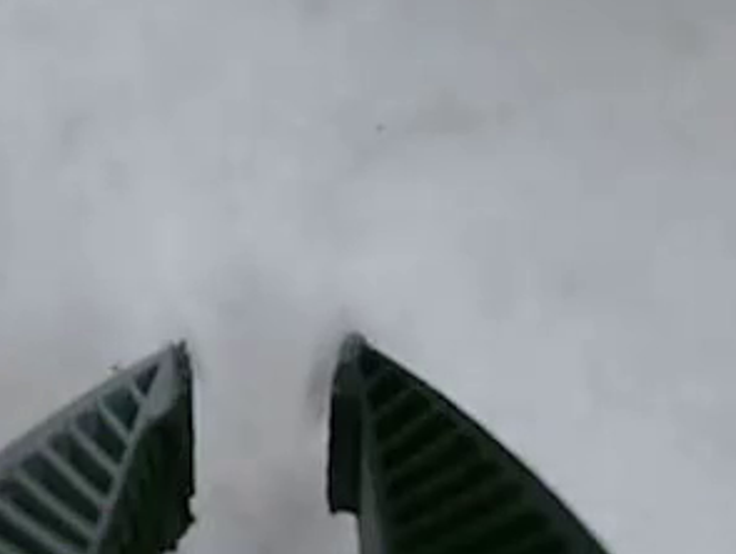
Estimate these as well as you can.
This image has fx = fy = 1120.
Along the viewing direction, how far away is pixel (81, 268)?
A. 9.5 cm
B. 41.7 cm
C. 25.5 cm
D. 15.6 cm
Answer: D. 15.6 cm
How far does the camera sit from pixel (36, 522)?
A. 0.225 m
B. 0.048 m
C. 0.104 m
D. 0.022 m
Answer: C. 0.104 m
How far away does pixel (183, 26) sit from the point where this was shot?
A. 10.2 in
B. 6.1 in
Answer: B. 6.1 in
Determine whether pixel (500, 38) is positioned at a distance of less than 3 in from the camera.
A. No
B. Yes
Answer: A. No
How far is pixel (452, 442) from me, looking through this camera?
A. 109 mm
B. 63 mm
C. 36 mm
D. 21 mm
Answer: A. 109 mm
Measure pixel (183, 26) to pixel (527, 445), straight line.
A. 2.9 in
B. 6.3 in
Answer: A. 2.9 in
